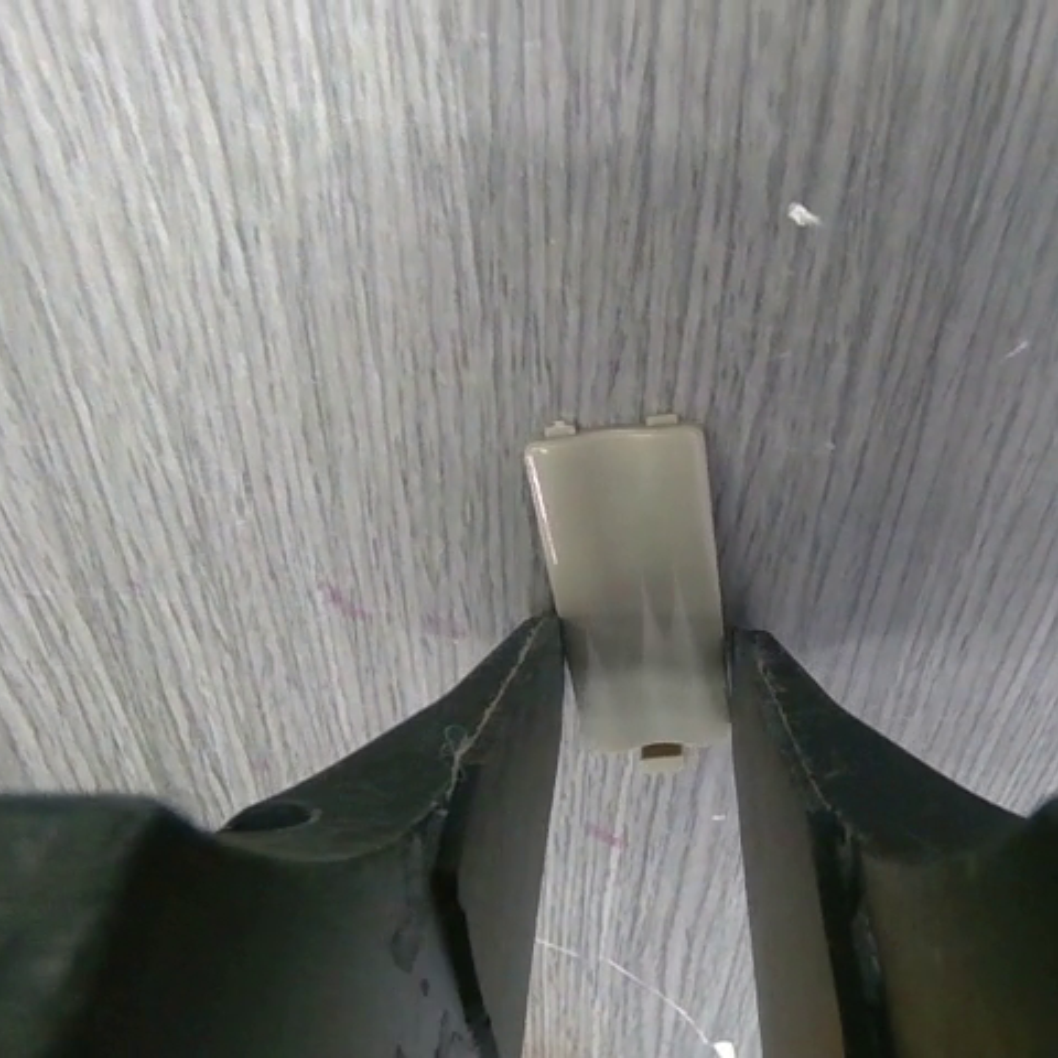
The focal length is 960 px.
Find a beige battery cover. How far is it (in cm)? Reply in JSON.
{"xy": [620, 479], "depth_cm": 12.9}
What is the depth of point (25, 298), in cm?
11.4
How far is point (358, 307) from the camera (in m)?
0.116
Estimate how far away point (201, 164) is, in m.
0.105
